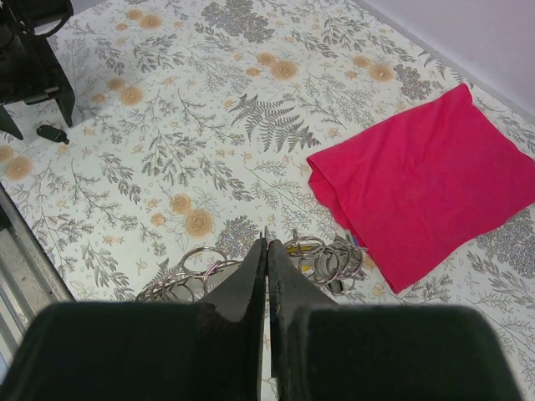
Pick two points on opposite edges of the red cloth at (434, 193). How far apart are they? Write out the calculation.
Actual size ≈ 21.5 cm
Edge pixels: (385, 120), (466, 240)
Size in pixels = √((466 - 385)² + (240 - 120)²) = 145 px
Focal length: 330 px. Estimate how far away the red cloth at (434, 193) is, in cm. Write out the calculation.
Distance from the camera = focal length × actual size / size in pixels = 330 × 21.5 / 145 = 48.9 cm
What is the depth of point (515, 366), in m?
0.391
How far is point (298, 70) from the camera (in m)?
0.575
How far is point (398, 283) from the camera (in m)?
0.419
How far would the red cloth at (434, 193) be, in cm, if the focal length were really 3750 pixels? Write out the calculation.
Distance from the camera = focal length × actual size / size in pixels = 3750 × 21.5 / 145 = 556.0 cm
